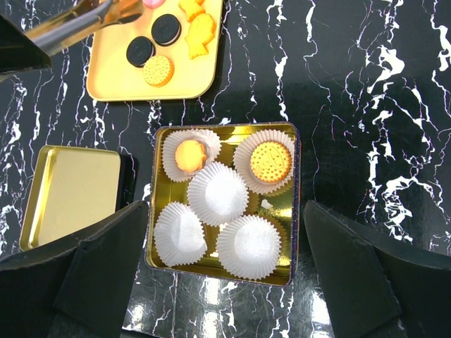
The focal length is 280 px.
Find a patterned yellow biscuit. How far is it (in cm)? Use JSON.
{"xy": [270, 162], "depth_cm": 32.3}
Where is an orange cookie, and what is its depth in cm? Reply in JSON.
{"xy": [190, 155], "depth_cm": 35.3}
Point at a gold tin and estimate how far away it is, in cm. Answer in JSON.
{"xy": [294, 211], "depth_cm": 27.6}
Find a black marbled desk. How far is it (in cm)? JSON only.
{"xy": [352, 105], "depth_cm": 32.0}
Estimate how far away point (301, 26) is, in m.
0.35
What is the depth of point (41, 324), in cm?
6.8
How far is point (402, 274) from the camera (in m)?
0.07
